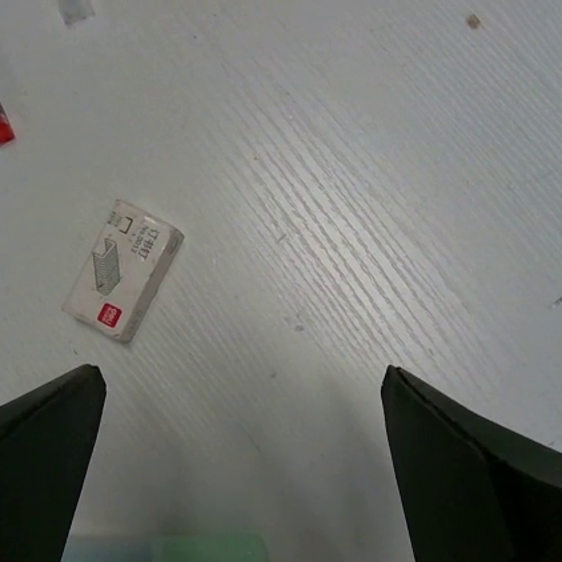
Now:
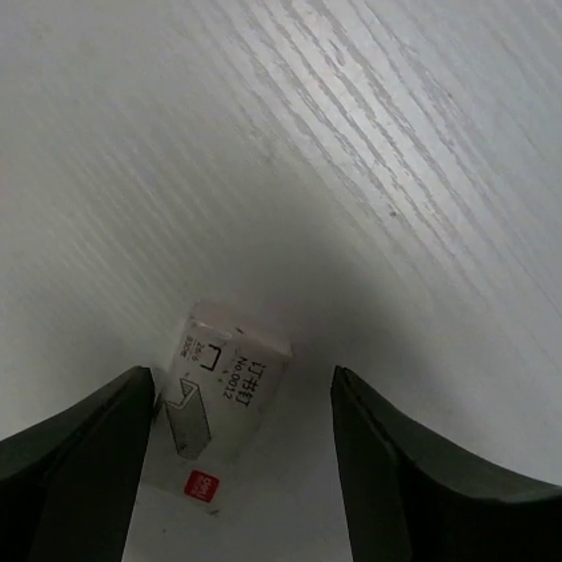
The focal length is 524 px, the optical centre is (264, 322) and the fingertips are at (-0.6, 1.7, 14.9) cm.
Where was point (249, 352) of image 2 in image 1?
[150, 222]
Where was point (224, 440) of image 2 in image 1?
[129, 281]
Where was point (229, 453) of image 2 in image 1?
[133, 292]
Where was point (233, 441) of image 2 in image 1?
[139, 283]
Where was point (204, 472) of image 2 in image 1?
[112, 304]
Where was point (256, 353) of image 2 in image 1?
[154, 223]
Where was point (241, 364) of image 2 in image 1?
[144, 230]
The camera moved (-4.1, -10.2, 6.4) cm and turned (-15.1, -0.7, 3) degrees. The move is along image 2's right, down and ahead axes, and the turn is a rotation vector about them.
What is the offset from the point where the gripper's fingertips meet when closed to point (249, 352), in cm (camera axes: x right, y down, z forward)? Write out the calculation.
In image 1: (150, 222)
Lens distortion: small
With the camera's turn undone = (150, 222) rotated by (15.1, 0.7, -3) degrees = (137, 75)
Disparity in y = 75 - 352 = -277 px
Pixels from centre = 75 - 322 = -247 px
Depth = (focal length × move down - pixels from centre × move ahead) / disparity = (524 × (-10.2) - (-247) × 6.4) / (-277) = (-5344.8 - (-1580.8)) / (-277) = -3764 / (-277) = 13.6 cm
Right of the camera = (x - centre x) × depth / focal length = (249 - 264) × 13.6 / 524 = -0.4 cm
Down from the camera = (y - centre y) × depth / focal length = (352 - 322) × 13.6 / 524 = 0.8 cm
Offset = (right, down, depth) - fingertips = (-0.4, 0.8, 13.6) - (-0.6, 1.7, 14.9) = (0.2, -0.9, -1.3) cm
Between the fingers? maybe
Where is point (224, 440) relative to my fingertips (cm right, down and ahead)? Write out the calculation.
In image 1: (129, 281)
Lens distortion: small
With the camera's turn undone = (129, 281) rotated by (15.1, 0.7, -3) degrees = (123, 144)
Disparity in y = 144 - 440 = -296 px
Pixels from centre = 144 - 322 = -178 px
Depth = (focal length × move down - pixels from centre × move ahead) / disparity = (524 × (-10.2) - (-178) × 6.4) / (-296) = (-5344.8 - (-1139.2)) / (-296) = -4205.6 / (-296) = 14.2 cm
Right of the camera = (x - centre x) × depth / focal length = (224 - 264) × 14.2 / 524 = -1.1 cm
Down from the camera = (y - centre y) × depth / focal length = (440 - 322) × 14.2 / 524 = 3.2 cm
Offset = (right, down, depth) - fingertips = (-1.1, 3.2, 14.2) - (-0.6, 1.7, 14.9) = (-0.5, 1.5, -0.7) cm
Between the fingers? yes
